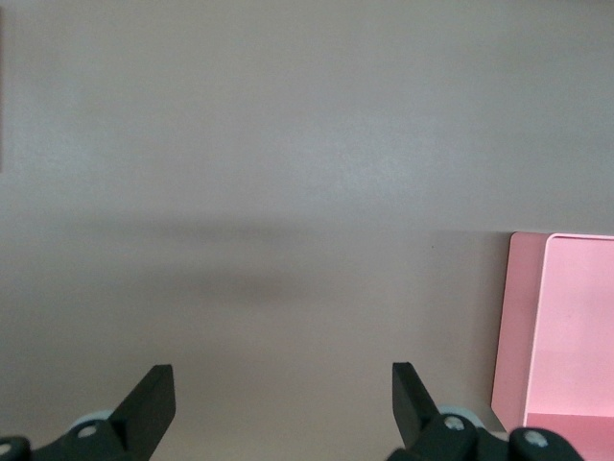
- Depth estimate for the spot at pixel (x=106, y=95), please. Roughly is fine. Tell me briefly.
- Roughly 55 centimeters.
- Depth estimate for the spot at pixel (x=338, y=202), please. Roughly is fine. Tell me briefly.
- Roughly 57 centimeters.
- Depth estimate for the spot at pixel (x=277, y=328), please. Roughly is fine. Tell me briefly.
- Roughly 59 centimeters.
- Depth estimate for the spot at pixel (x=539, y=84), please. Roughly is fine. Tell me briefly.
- Roughly 55 centimeters.
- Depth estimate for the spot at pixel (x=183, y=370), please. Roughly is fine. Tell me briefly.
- Roughly 59 centimeters.
